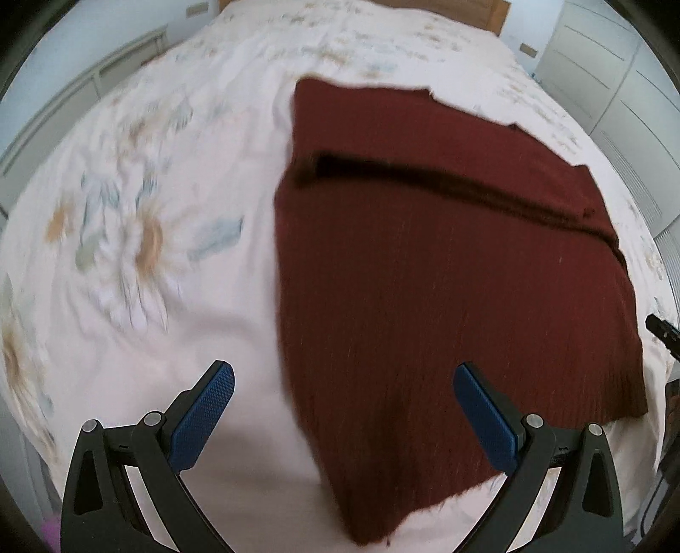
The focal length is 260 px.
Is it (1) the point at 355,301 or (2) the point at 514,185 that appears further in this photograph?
(2) the point at 514,185

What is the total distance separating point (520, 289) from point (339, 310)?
139 millimetres

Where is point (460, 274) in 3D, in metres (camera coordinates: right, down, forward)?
(0.079, -0.010, 0.167)

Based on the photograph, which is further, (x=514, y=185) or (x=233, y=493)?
(x=514, y=185)

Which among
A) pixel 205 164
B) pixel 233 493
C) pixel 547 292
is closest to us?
pixel 233 493

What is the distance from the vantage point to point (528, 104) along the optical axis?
45.9cm

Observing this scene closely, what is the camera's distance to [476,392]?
0.275 ft

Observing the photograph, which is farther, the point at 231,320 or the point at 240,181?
the point at 240,181

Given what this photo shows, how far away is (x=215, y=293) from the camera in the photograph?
0.525ft

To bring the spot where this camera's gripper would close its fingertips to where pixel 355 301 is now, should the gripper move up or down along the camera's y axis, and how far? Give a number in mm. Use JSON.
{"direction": "up", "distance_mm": 28}

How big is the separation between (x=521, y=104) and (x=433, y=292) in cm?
69.0

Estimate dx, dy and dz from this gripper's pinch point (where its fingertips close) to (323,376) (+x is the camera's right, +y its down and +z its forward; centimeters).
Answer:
(-1.2, 1.4, 1.0)

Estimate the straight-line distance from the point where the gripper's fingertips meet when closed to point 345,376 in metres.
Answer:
0.017

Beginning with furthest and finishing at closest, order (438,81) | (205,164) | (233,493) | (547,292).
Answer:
(438,81) > (205,164) > (547,292) > (233,493)

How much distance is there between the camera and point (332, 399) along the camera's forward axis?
13.6cm

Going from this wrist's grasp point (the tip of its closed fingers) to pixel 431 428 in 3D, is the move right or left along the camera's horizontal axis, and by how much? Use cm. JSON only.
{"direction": "right", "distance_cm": 5.0}

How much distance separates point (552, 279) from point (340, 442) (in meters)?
0.214

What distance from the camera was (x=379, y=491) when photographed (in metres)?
0.117

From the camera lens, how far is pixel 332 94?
237 mm

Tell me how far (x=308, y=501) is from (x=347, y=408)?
6.7cm

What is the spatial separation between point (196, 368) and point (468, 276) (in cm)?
19.0

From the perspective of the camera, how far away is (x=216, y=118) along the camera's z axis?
24.5 centimetres

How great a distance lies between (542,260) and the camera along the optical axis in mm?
184

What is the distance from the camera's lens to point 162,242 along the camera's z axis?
171 millimetres

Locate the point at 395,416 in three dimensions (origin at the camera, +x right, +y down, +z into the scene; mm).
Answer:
(28, 70, 132)

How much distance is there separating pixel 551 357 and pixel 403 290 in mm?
132

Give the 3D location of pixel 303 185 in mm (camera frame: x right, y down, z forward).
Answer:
(-31, -79, 187)
